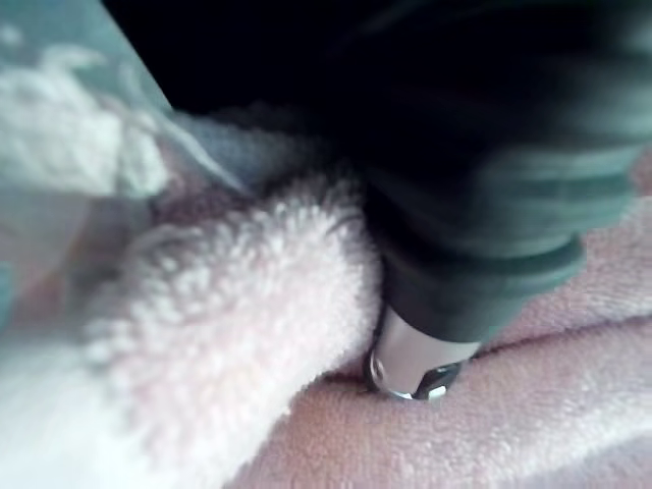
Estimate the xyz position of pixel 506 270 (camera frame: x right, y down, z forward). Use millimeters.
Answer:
(38, 3, 68)

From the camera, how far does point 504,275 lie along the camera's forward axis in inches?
2.68

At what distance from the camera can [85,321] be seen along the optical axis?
6.3 centimetres

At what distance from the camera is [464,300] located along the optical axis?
2.76 inches

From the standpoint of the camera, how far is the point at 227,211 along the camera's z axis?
7.7cm

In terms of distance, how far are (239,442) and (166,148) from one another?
0.072 m

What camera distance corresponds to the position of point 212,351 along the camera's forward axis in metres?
0.067

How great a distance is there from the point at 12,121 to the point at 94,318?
0.044 metres

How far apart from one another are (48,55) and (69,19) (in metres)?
0.011

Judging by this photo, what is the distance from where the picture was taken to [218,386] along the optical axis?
0.070 meters

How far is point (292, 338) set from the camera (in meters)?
0.078

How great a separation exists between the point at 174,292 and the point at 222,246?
0.014 metres

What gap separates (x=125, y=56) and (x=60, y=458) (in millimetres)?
88

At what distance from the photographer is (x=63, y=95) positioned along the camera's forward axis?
0.211 feet

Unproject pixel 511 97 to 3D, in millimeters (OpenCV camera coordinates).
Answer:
(30, -27, 52)

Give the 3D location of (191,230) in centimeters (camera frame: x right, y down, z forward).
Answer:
(-3.3, -0.6, 7.2)

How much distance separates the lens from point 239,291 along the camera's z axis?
7.0cm

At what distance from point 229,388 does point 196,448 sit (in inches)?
0.57
